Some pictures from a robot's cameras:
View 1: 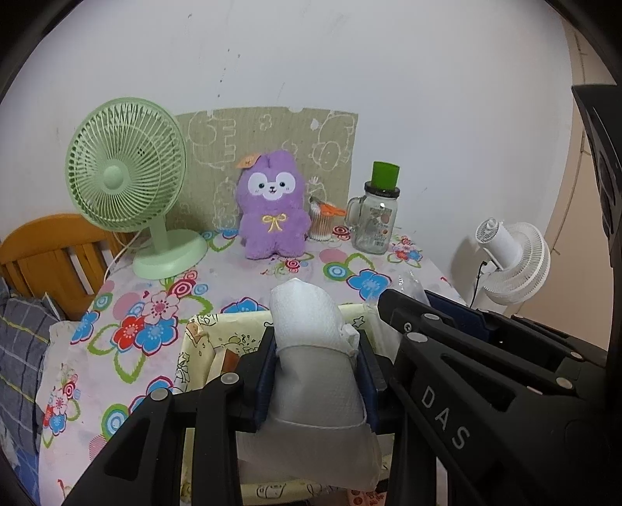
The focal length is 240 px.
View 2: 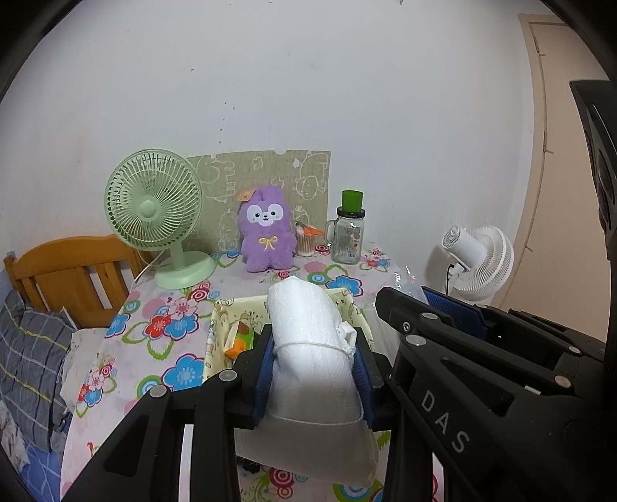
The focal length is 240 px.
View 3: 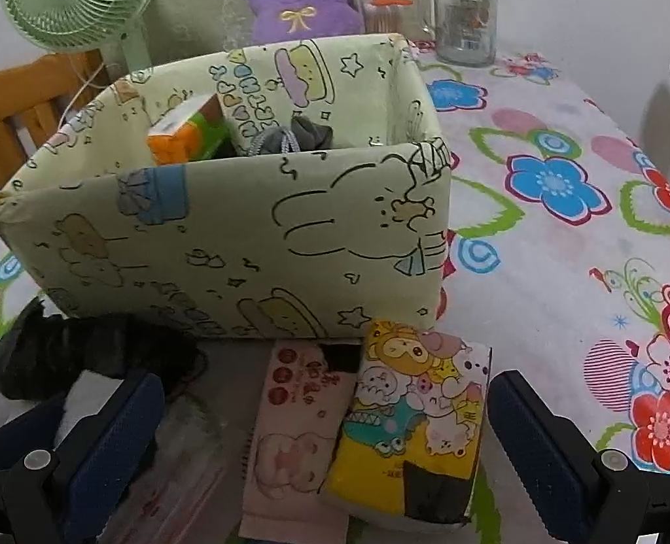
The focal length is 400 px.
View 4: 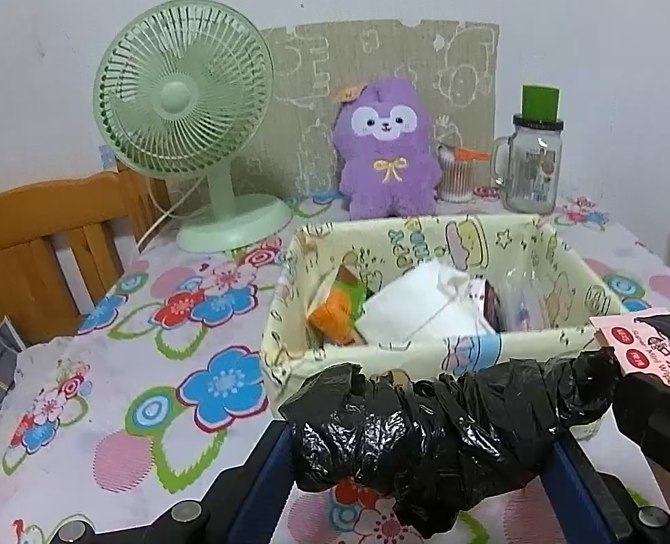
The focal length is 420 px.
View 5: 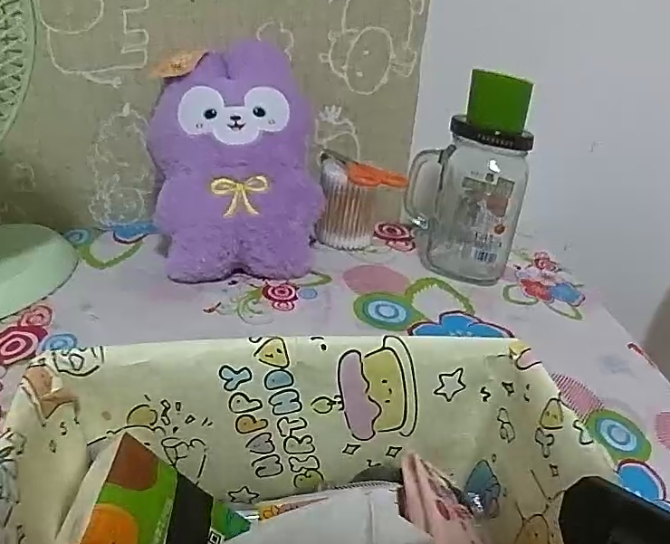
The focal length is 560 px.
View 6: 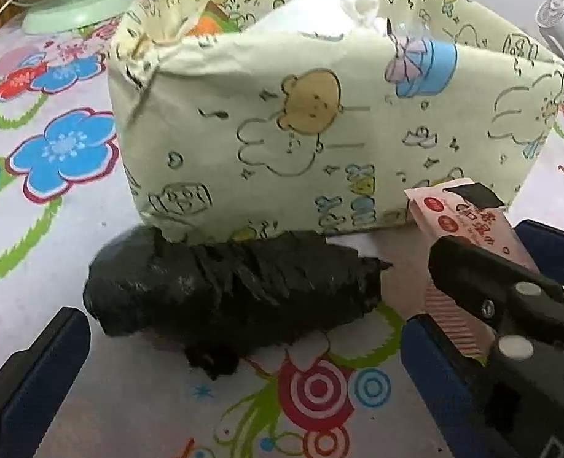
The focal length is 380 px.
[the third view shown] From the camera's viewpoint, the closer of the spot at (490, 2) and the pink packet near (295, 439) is the pink packet near (295, 439).
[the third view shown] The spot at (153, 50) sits 21.8 in from the camera.
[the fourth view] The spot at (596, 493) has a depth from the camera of 2.6 in.
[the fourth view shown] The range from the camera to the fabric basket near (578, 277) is 9.3 in.
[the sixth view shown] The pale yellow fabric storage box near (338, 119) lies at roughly 4.7 in from the camera.
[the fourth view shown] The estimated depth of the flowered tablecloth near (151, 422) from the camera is 11.6 in.
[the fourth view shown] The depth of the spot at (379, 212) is 22.2 in.
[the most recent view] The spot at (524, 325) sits 2.7 in from the camera.
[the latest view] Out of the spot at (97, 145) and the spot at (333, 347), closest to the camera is the spot at (333, 347).
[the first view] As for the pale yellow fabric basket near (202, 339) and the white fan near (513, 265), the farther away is the white fan.
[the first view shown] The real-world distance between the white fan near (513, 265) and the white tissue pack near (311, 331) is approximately 29.7 in.
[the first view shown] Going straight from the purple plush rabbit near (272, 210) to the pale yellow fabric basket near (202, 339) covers 11.2 in.
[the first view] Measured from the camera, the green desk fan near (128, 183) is 9.4 in away.
